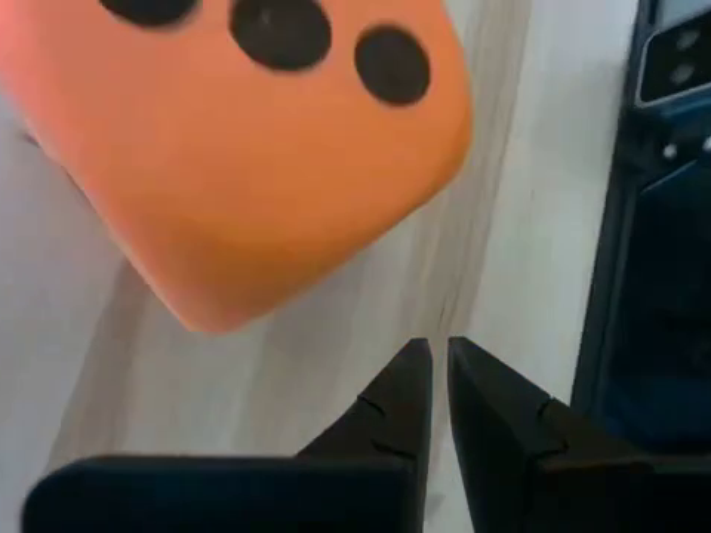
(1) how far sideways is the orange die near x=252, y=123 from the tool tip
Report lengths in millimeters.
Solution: Left by 33 millimeters.
